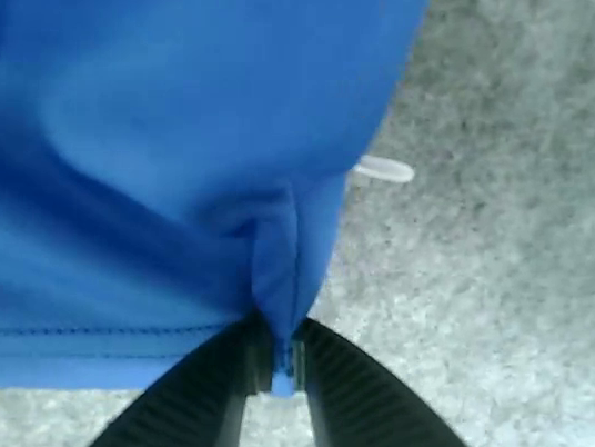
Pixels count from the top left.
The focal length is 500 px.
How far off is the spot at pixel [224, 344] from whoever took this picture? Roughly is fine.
4 in
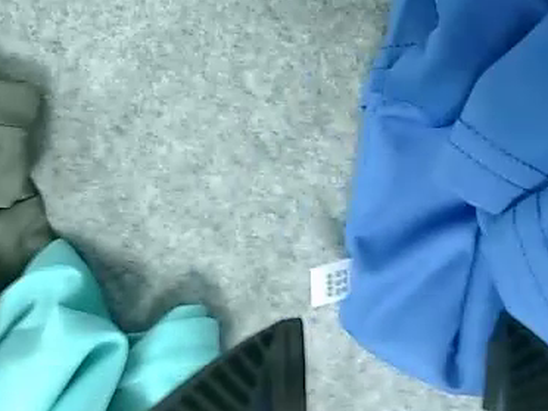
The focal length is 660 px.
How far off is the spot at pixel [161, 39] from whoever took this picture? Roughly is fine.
10 in
